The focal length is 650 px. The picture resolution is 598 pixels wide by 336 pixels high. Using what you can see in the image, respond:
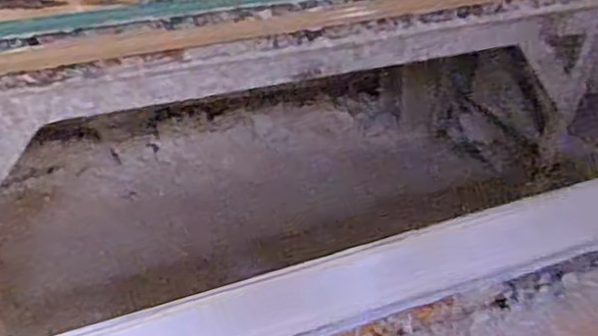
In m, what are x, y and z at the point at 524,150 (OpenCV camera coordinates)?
(0.804, -0.054, 2.422)

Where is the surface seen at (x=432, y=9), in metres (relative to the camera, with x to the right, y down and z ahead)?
(0.345, -0.409, 1.798)

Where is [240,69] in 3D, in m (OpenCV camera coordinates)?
(-0.147, -0.235, 1.613)

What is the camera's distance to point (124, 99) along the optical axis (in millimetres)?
1491

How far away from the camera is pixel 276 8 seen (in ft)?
5.47

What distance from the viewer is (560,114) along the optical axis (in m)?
2.19

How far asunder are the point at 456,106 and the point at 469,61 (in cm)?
21.1

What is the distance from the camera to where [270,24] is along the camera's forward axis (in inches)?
62.39

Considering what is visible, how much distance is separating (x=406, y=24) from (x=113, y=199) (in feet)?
4.05

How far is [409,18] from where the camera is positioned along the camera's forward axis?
175.2 cm

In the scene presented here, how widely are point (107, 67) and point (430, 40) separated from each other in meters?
0.85

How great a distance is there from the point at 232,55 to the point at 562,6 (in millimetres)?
914

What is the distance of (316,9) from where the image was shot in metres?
1.67

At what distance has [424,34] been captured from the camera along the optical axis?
1.78 m

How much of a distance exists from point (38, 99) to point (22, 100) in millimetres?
35

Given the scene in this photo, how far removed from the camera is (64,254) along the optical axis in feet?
7.18

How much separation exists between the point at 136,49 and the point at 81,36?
141 mm

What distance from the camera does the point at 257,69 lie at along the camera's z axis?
1.63 meters
